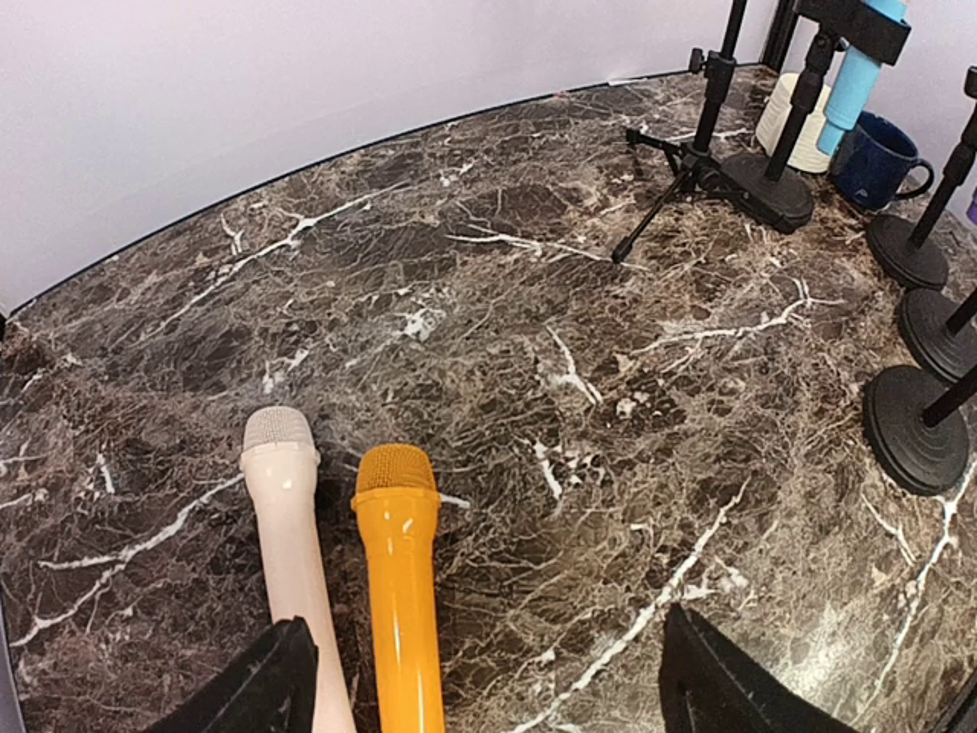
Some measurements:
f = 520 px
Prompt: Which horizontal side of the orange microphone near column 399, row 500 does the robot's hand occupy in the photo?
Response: right

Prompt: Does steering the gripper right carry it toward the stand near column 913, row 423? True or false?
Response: true

